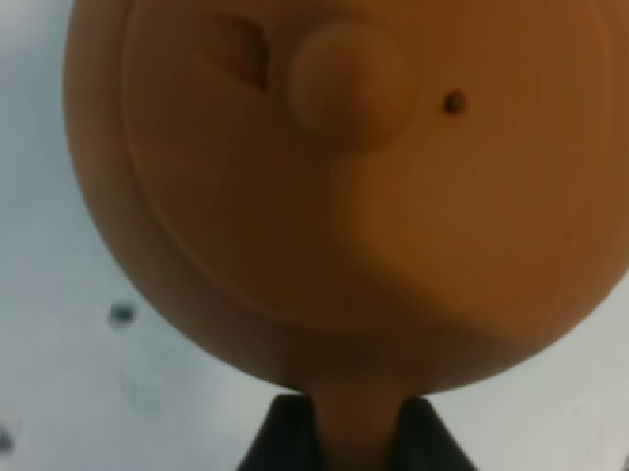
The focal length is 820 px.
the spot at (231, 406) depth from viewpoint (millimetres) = 258
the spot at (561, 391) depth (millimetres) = 244
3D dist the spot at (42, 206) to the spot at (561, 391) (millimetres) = 170
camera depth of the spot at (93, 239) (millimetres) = 264
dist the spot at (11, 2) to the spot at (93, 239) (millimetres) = 81
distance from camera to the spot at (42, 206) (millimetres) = 266
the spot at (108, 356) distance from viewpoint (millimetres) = 264
